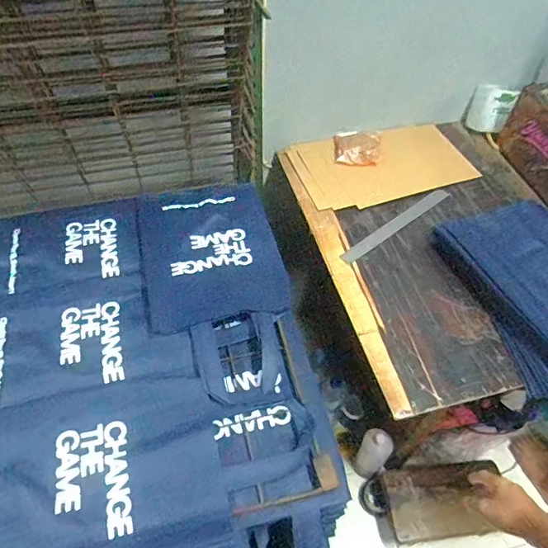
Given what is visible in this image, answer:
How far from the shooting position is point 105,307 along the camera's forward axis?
0.772 m

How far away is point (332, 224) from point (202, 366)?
43.0 cm

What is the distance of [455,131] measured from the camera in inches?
46.89

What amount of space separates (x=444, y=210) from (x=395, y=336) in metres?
0.352

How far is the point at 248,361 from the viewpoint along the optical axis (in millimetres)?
729

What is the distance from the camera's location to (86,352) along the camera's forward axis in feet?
2.365

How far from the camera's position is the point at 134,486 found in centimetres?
60.5

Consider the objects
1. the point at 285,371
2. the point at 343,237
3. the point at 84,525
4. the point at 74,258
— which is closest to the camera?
the point at 84,525

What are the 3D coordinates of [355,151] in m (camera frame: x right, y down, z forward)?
(0.191, -0.289, 1.082)

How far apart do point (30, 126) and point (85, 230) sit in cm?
20.3

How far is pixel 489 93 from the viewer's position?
1.127 metres

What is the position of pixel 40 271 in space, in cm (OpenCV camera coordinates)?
(-41.9, -0.5, 82.3)

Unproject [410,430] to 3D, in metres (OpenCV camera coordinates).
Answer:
(0.419, 0.479, 1.407)

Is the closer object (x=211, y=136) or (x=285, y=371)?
(x=285, y=371)

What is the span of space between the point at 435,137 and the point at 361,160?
0.800ft

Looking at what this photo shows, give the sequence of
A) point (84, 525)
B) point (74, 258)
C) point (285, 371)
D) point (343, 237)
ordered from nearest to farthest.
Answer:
point (84, 525) → point (285, 371) → point (74, 258) → point (343, 237)

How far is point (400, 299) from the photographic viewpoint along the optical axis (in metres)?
0.851

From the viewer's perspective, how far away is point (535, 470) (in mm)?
1471

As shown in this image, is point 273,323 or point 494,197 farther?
point 494,197

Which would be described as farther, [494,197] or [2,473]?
[494,197]

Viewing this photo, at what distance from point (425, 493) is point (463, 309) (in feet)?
2.274

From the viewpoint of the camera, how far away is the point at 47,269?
82.6 centimetres

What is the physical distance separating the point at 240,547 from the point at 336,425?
2.901ft
